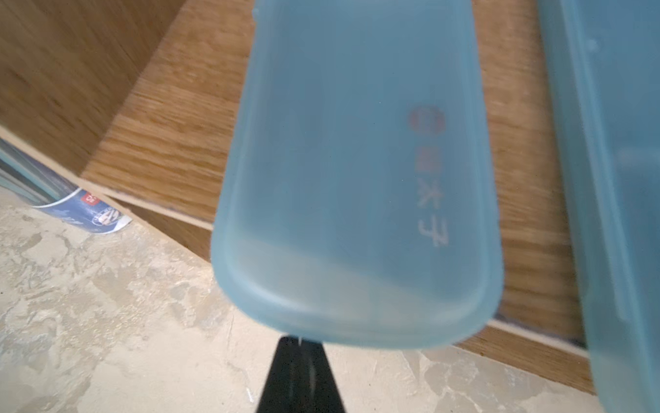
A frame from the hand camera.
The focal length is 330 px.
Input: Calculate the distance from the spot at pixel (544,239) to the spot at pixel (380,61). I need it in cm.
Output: Roughly 7.4 cm.
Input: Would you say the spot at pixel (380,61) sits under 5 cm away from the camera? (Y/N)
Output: N.
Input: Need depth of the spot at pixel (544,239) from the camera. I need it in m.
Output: Roughly 0.111 m.
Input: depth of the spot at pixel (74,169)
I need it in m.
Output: Roughly 0.101 m.
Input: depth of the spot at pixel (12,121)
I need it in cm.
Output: Roughly 7.6 cm.
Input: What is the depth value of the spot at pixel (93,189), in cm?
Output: Roughly 10.8 cm.
